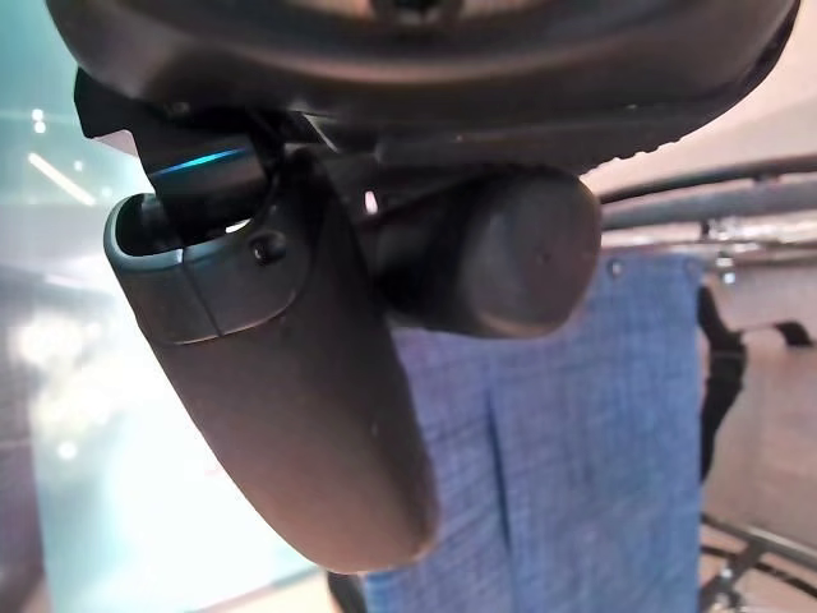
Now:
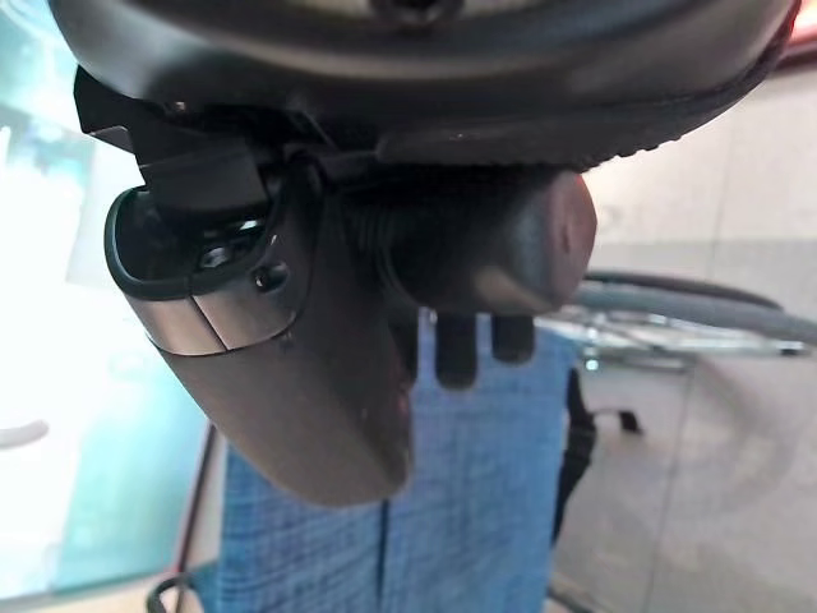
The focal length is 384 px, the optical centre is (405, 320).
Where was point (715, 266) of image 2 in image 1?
out of view
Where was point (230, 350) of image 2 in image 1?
on the gripper
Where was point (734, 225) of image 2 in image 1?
out of view
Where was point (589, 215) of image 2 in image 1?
on the gripper
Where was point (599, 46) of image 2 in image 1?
on the gripper
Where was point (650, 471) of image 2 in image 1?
out of view
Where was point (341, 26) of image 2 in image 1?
on the gripper
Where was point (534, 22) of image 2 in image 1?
on the gripper
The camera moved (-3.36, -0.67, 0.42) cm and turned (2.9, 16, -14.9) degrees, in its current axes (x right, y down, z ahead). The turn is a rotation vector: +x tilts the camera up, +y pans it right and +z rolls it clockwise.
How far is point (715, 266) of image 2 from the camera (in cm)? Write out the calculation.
In image 1: out of view, so can't triangulate
Depth ≈ 66.6 cm
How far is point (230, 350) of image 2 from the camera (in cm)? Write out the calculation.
In image 1: it moves with the camera, so can't triangulate
Depth ≈ 6.3 cm
